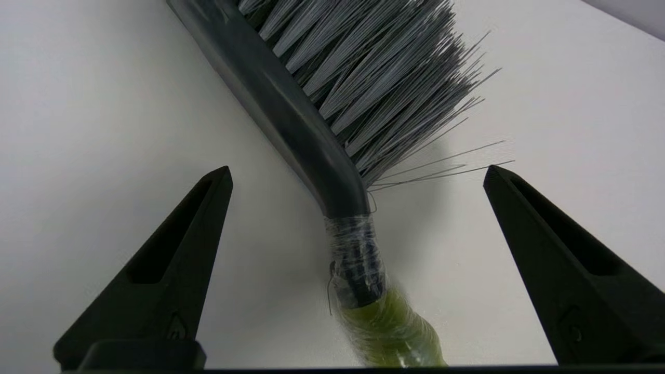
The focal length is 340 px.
- So how far away from us is the brush @ (317, 140) in this picture, in millimetres?
- Looks like 110 mm.
- In three-dimensional space, how far apart are the brush @ (317, 140) and the spot at (573, 312), in millimetres?
- Straight line: 83 mm.
- Okay, the spot at (156, 150) versus the spot at (622, 222): which one's closer to the camera?
- The closer one is the spot at (156, 150).
- Could you estimate how far the spot at (234, 140) is from the camera, in millimetres?
- 148 mm or so.
- What is the Euclidean distance between the spot at (38, 242) and the spot at (169, 176), in millimetres?
- Around 55 mm, point to point.
- Work out how far the spot at (169, 176) is from the camera's viewpoint. (in millimetres)
- Roughly 142 mm from the viewpoint.
- Which has the larger depth value, the spot at (573, 312) or the spot at (36, 330)?
- That's the spot at (36, 330).
